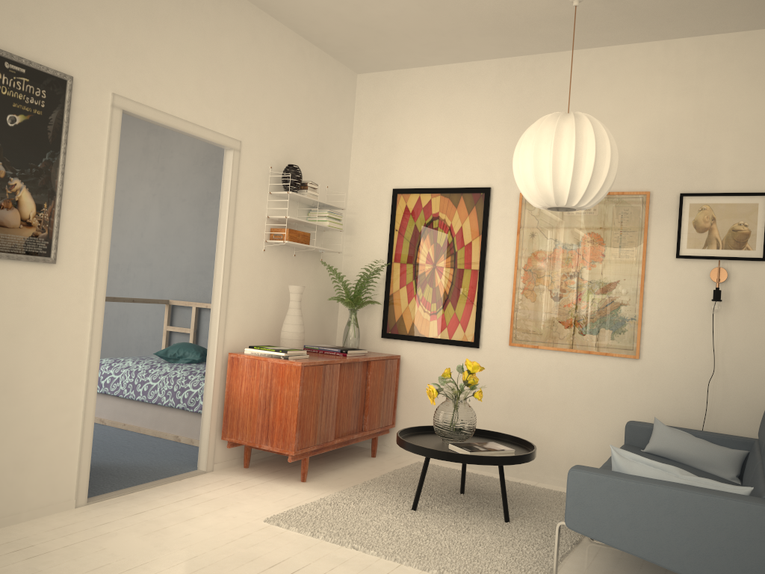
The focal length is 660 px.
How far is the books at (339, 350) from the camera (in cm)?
460.8
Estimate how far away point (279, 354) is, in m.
4.071
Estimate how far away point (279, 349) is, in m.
4.066
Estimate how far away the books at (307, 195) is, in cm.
454.9
